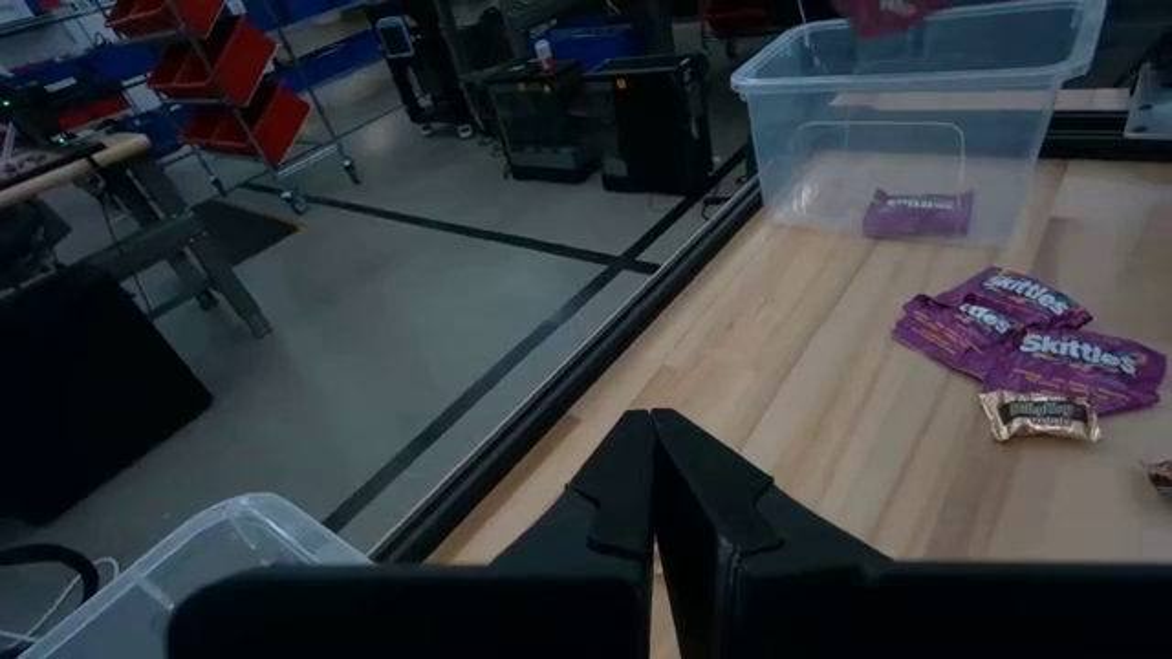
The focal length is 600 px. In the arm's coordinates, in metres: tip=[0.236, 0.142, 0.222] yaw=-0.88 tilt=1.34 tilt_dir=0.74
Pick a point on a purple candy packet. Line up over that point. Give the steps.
Purple candy packet: at (962, 335)
Going straight down, the gripper lands: below the picture
Gap right in the picture ≈ 0.212 m
Gap up in the picture ≈ 0.259 m
Picture right, in the arm's axes = (cos(yaw), sin(yaw)) = (cos(-0.88), sin(-0.88)) = (0.637, -0.771)
Picture up, in the arm's axes = (-sin(yaw), cos(yaw)) = (0.771, 0.637)
Move = gap right * picture right + gap up * picture up = 0.212 * (0.637, -0.771) + 0.259 * (0.771, 0.637) = (0.335, 0.002) m
Goal = tip + move = (0.236, 0.142) + (0.335, 0.002) = (0.571, 0.144) m
Distance to move = sqrt(0.335^2 + 0.002^2) = 0.335 m
Already lined up (within 0.02 m)? 0.335 >= 0.02, so no
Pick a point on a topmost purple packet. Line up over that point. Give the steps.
Topmost purple packet: at (998, 290)
Going straight down, the gripper lands: below the picture
Gap right in the picture ≈ 0.255 m
Gap up in the picture ≈ 0.295 m
Picture right, in the arm's axes = (cos(yaw), sin(yaw)) = (cos(-0.88), sin(-0.88)) = (0.637, -0.771)
Picture up, in the arm's axes = (-sin(yaw), cos(yaw)) = (0.771, 0.637)
Move = gap right * picture right + gap up * picture up = 0.255 * (0.637, -0.771) + 0.295 * (0.771, 0.637) = (0.390, -0.009) m
Goal = tip + move = (0.236, 0.142) + (0.390, -0.009) = (0.626, 0.133) m
Distance to move = sqrt(0.390^2 + (-0.009)^2) = 0.390 m
Already lined up (within 0.02 m)? 0.390 >= 0.02, so no
